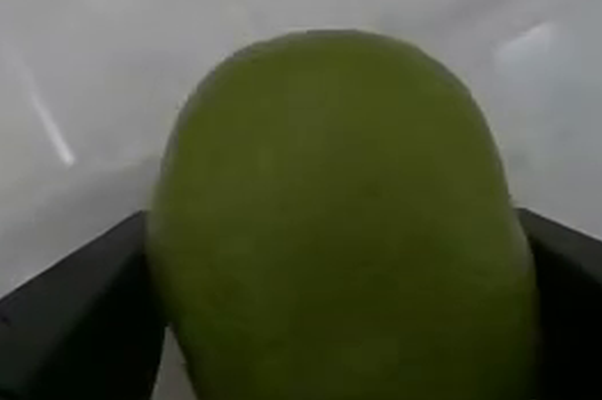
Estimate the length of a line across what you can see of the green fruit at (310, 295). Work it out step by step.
Physical size ≈ 4.2 cm
Opposite edges: (177, 337), (521, 231)
Apparent size = sqrt((521 - 177)^2 + (337 - 231)^2) = 360 px
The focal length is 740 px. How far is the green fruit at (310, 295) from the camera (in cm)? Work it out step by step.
Depth = focal length * physical size / apparent size = 740 * 4.2 / 360 = 8.6 cm
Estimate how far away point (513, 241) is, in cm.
8.7
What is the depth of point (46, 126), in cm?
11.2
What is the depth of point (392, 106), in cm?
8.6
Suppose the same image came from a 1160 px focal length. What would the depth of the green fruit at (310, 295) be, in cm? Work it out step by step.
Depth = focal length * physical size / apparent size = 1160 * 4.2 / 360 = 13.5 cm
